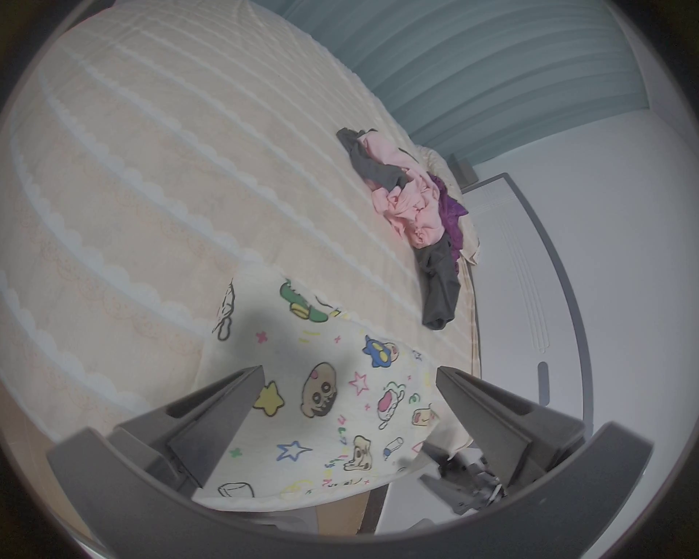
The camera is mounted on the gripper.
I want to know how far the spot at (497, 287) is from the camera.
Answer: 0.721 m
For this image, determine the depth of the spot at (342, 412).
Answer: 0.150 m
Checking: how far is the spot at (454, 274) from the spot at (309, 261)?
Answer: 0.331 m
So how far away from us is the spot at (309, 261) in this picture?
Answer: 0.219 m
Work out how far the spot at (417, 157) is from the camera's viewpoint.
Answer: 0.814 m
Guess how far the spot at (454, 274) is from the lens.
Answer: 0.389 m
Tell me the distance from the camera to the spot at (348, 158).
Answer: 0.349 m
